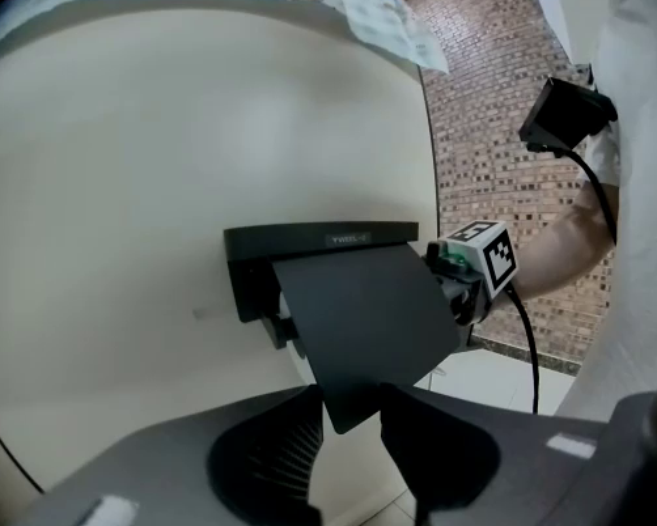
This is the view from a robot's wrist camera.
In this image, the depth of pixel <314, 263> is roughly 12 cm.
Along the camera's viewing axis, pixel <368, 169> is 29 cm out.
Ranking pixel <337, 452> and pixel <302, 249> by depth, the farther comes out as pixel <337, 452>.
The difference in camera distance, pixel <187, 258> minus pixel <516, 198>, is -111 cm.
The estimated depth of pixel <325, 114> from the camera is 24 cm.
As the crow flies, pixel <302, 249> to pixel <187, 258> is 14 cm.
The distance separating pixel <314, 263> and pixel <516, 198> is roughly 211 cm.
